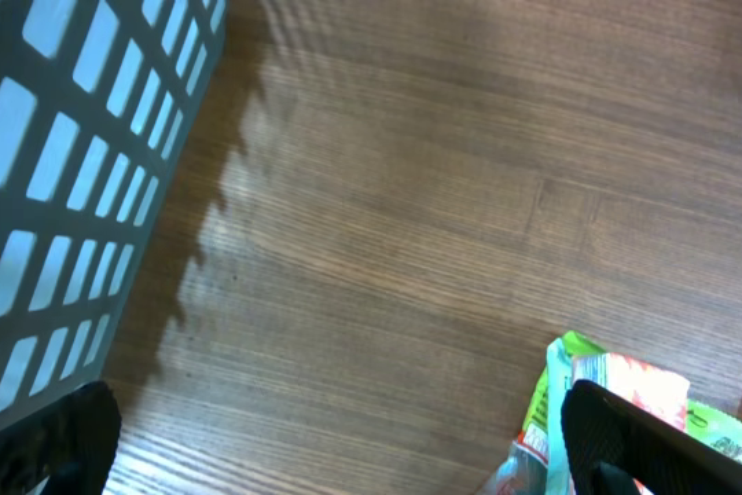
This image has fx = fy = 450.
Compute the lateral displacement of the green packet at <716, 428> from the center of the fingertips. Give it in cm.
Answer: right by 21.4 cm
Homework: given the wrist camera view, must the robot's hand move up or down to point directly at the green packet at <716, 428>?
Answer: down
How far is the green packet at <716, 428> from me, looking through this camera, in cm?
Answer: about 25.2 cm
